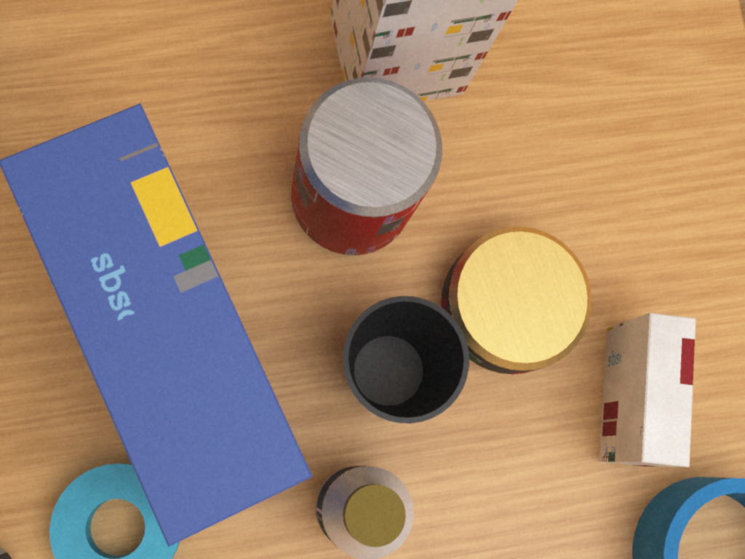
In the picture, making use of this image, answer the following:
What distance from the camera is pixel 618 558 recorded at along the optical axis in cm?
61.9

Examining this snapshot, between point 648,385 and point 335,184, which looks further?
point 648,385

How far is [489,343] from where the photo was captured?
596mm

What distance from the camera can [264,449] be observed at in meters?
0.41

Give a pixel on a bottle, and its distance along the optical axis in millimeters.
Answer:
(364, 511), 511 millimeters

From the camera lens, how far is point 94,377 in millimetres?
412

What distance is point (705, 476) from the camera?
63.4 centimetres

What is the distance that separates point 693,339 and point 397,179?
7.46 inches

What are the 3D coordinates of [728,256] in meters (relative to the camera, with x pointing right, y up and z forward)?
(0.226, 0.015, 0.660)

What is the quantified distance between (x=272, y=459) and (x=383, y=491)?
0.11 m

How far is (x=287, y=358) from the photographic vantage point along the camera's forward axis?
24.26 inches

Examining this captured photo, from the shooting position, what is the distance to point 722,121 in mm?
675

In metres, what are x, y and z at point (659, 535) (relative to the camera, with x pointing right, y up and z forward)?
(0.161, -0.144, 0.586)

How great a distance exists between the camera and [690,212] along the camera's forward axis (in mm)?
662

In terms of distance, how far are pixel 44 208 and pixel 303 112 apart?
0.825 feet

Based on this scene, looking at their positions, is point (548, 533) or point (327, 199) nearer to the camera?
point (327, 199)

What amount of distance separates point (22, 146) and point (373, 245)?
8.57 inches

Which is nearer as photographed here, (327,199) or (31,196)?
(31,196)
